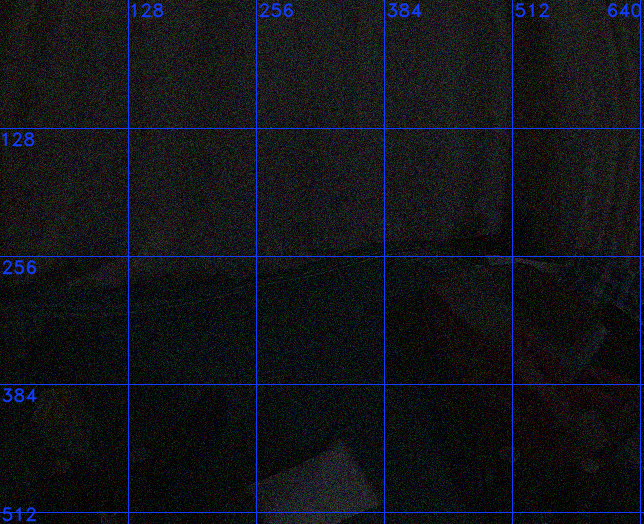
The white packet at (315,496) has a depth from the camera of fifteen centimetres.
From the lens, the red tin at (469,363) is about twenty-three centimetres away.
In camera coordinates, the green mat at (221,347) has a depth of thirty-one centimetres.
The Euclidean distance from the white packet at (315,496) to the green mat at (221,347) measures twenty centimetres.
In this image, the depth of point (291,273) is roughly forty-six centimetres.
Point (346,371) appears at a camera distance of twenty-seven centimetres.
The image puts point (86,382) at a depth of twenty-six centimetres.
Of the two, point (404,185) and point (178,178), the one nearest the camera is point (178,178).
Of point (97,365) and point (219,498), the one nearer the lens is point (219,498).
